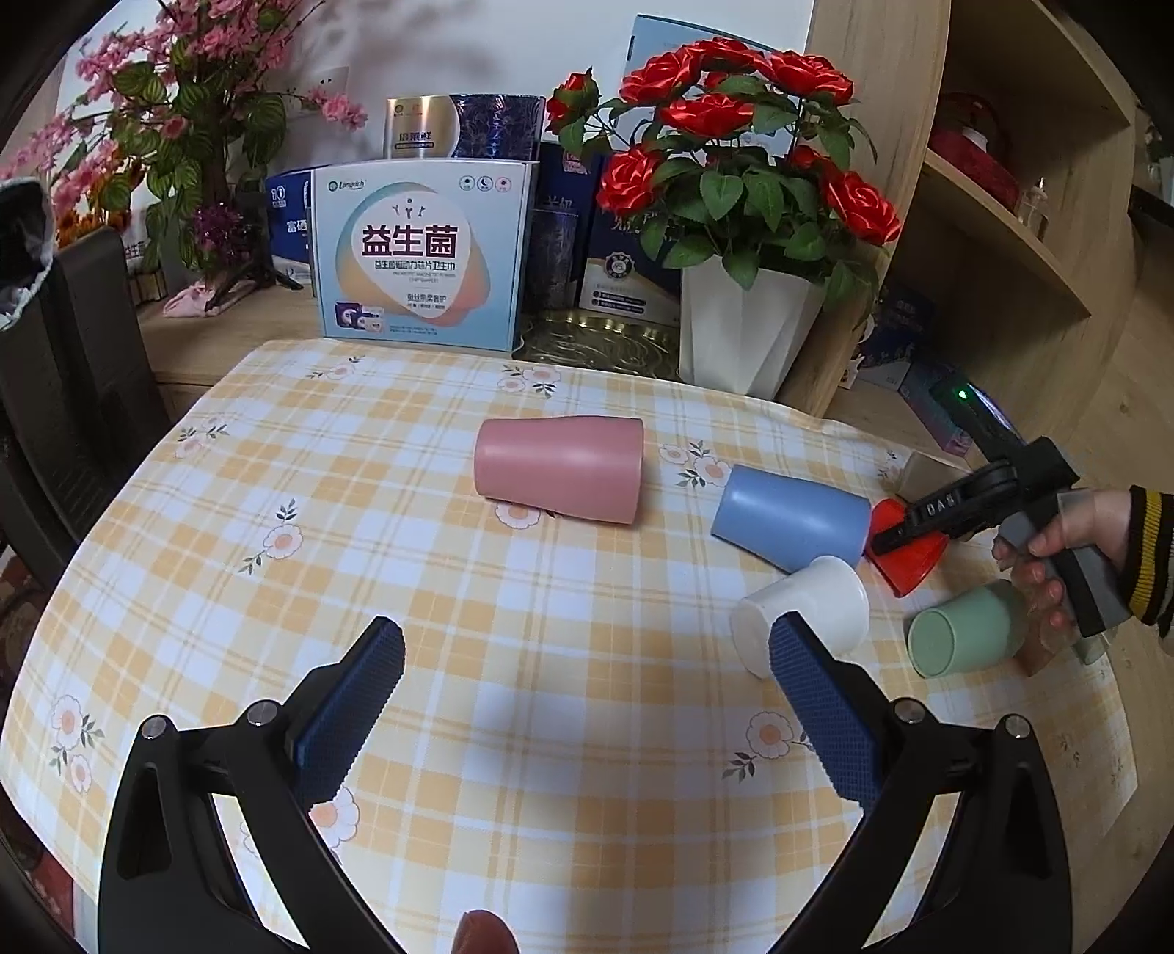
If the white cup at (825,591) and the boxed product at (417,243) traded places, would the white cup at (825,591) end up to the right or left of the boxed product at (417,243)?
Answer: Left.
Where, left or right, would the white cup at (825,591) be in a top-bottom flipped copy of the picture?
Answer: Right.
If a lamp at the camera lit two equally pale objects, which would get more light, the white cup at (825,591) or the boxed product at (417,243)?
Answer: The white cup.
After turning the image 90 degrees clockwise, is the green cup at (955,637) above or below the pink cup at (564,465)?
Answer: Below.
